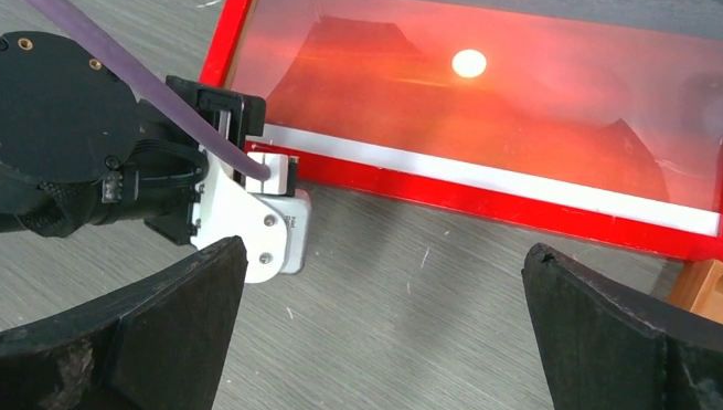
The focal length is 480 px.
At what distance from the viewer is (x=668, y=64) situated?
0.347 m

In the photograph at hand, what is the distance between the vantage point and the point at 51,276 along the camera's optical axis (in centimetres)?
43.3

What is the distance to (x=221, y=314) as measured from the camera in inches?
5.27

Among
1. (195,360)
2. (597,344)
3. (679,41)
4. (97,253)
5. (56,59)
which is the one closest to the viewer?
(597,344)

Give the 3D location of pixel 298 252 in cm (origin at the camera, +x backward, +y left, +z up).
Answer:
(-24.8, 3.2, -2.4)

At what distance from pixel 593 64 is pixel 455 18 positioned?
0.118m

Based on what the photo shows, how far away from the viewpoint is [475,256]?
35.5cm

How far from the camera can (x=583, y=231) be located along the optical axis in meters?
0.337

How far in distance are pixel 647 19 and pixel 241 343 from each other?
40.9 cm

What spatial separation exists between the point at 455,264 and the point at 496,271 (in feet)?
0.100

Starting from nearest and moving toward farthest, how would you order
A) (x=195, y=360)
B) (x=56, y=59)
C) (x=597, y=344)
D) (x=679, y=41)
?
(x=597, y=344) → (x=195, y=360) → (x=56, y=59) → (x=679, y=41)

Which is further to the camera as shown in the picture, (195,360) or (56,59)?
(56,59)

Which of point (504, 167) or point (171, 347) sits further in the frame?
point (504, 167)

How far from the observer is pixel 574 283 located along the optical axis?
10.6 cm

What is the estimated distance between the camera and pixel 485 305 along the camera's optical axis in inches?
13.65

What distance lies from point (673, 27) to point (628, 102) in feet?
0.237

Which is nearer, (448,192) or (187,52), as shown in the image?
(448,192)

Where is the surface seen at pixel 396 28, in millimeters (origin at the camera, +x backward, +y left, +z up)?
(-403, -31, 151)

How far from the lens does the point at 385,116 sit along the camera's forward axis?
1.280 ft

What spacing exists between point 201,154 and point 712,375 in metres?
0.242

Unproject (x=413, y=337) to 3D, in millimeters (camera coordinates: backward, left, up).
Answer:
(-354, -39, -98)

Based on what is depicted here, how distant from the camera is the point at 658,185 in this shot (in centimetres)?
33.3

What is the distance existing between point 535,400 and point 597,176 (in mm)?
168
